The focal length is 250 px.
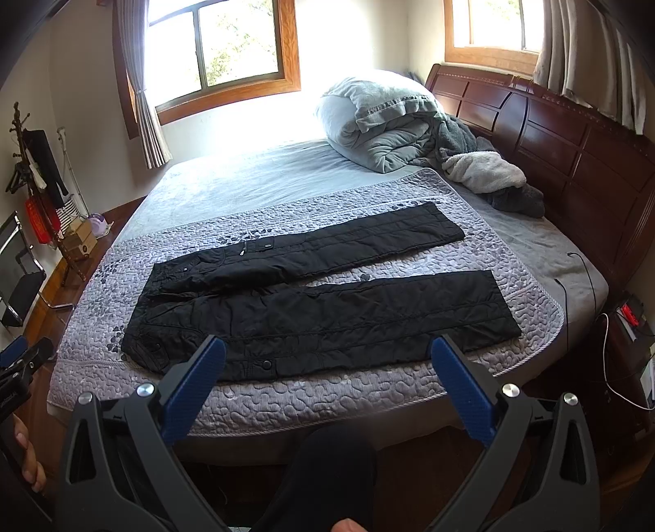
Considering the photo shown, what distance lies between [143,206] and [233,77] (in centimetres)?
148.1

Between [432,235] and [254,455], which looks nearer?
[254,455]

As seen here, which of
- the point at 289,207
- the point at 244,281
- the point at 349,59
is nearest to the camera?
the point at 244,281

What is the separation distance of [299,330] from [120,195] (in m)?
2.731

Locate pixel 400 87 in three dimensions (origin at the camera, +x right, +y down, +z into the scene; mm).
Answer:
(329, -827, 905)

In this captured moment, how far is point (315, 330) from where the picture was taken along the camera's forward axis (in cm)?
49.9

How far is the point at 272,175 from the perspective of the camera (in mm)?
1175

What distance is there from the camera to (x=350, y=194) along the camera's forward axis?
36.45 inches

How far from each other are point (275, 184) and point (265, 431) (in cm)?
99.3

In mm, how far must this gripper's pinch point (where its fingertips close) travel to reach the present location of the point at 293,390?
345

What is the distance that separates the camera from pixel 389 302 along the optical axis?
1.738 ft

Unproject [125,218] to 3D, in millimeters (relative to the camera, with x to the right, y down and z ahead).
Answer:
(-2239, -535, 2054)

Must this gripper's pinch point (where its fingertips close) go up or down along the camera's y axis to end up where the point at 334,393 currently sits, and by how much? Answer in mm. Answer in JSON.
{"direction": "down", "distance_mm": 187}

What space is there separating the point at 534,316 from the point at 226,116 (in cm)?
241.2

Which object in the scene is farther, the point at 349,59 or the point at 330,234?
the point at 349,59

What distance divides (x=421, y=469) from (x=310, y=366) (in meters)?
0.637

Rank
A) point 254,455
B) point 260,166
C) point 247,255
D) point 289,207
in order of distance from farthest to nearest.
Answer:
point 260,166 > point 289,207 > point 247,255 > point 254,455

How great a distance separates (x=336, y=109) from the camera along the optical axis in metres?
1.143

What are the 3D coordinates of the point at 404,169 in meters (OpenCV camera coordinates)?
(0.351, -0.453, 1.060)

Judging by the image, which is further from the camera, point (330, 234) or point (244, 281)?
point (330, 234)

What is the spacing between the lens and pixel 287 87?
5.721 ft

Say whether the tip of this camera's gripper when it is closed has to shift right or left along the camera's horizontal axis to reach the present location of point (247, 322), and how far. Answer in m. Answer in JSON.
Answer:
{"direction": "left", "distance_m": 0.175}

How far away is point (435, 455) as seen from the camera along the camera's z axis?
634mm

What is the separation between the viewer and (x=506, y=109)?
2.842ft

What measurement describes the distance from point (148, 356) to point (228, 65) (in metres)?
2.330

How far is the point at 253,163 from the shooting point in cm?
132.5

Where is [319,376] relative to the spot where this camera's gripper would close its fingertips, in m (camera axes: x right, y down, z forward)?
(-0.018, 0.166, 0.303)
